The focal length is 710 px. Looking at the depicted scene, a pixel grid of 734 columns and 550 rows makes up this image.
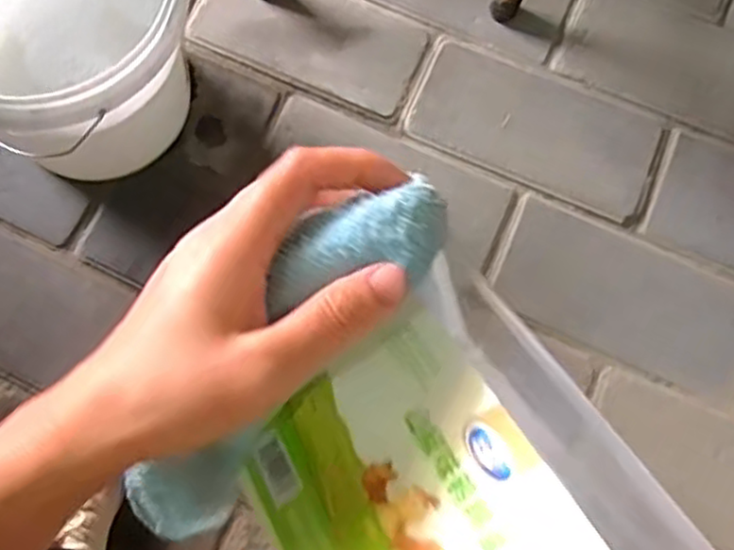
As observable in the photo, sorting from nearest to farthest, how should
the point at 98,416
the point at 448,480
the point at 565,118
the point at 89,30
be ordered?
1. the point at 98,416
2. the point at 448,480
3. the point at 89,30
4. the point at 565,118

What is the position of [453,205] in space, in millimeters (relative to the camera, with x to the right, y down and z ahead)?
(99, -84, 860)

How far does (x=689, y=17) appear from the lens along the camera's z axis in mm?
943

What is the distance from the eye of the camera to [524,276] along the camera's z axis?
0.854 metres

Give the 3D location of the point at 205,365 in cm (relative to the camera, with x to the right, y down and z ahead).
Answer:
(-5.2, 2.9, 22.3)

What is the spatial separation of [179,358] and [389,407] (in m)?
0.083

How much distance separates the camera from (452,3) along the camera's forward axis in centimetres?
92.7

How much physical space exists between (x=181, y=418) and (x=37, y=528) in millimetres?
73

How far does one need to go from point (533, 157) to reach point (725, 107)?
244 mm

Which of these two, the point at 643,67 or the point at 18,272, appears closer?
the point at 18,272

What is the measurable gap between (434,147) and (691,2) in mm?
392

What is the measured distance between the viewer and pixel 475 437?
0.250 metres

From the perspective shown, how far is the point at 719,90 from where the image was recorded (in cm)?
91.8

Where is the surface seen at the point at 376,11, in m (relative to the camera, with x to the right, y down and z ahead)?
(0.010, -0.338, 0.907)

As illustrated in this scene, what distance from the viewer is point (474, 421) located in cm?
25.2

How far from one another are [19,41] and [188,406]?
667 millimetres

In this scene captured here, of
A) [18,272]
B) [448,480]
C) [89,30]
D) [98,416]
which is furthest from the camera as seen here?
[18,272]

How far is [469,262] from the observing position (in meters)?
0.845

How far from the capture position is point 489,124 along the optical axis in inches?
34.69

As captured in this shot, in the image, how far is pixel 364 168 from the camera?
0.266 metres

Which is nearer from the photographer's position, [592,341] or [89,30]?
[89,30]

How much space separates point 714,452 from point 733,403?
0.205 ft

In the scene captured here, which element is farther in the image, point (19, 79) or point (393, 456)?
point (19, 79)
